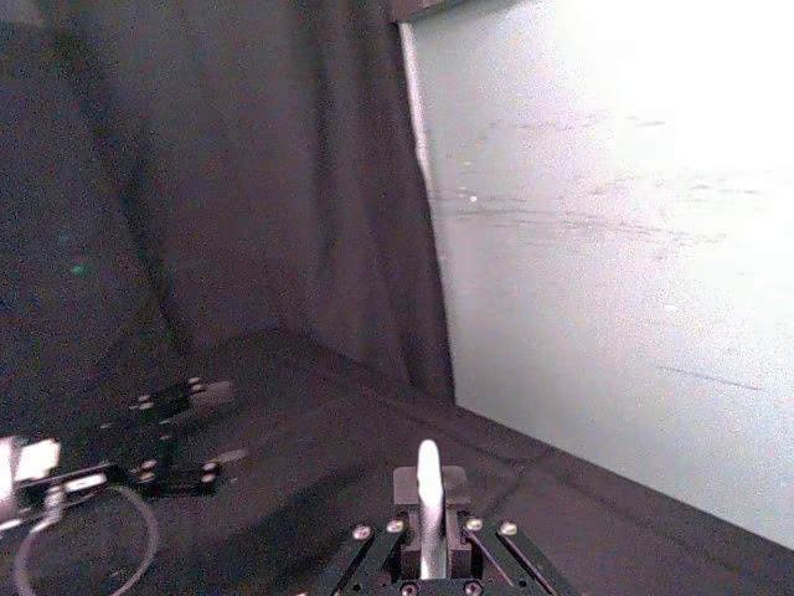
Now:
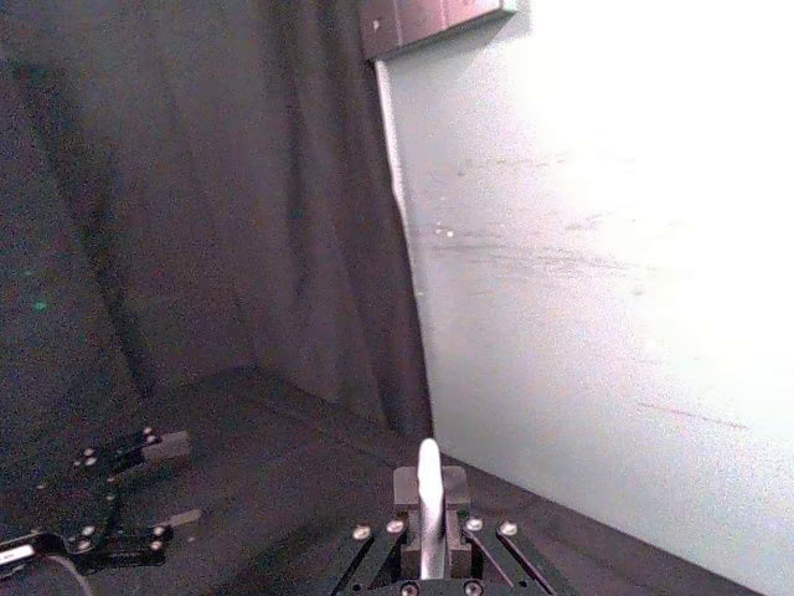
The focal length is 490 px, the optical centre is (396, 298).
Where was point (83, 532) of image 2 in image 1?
[144, 465]
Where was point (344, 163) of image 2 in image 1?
[369, 128]
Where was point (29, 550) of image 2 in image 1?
[99, 479]
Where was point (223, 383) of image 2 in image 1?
[255, 342]
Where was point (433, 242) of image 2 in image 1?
[457, 207]
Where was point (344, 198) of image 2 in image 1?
[369, 163]
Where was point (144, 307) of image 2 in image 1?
[180, 270]
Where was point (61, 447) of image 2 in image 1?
[110, 399]
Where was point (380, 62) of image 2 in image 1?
[404, 25]
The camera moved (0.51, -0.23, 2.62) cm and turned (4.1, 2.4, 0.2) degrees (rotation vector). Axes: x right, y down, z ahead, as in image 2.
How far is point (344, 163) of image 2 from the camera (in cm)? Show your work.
In image 1: (369, 128)
Lens distortion: small
With the camera's turn undone = (369, 128) rotated by (-4.1, -2.4, -0.2) degrees = (349, 166)
Shift in x = 349 − 344 = 5 px, too small to triangulate
Depth by eye ≈ 84.0 cm
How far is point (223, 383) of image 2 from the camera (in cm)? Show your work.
In image 1: (255, 342)
Lens distortion: small
With the camera's turn undone = (255, 342) rotated by (-4.1, -2.4, -0.2) degrees = (231, 379)
Shift in x = 231 − 223 = 8 px, too small to triangulate
Depth by eye ≈ 80.8 cm
